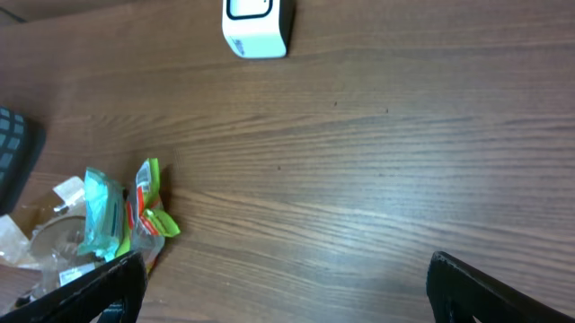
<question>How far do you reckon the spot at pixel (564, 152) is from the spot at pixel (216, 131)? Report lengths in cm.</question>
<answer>42.4 cm.</answer>
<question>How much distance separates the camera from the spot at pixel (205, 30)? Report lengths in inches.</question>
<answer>20.3 in.</answer>
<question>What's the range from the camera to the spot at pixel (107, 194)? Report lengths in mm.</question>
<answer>412 mm.</answer>
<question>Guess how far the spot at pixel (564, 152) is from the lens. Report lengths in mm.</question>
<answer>297 mm.</answer>
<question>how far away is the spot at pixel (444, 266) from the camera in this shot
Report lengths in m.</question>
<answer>0.084 m.</answer>
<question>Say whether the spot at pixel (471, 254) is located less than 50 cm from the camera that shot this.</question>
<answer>Yep.</answer>
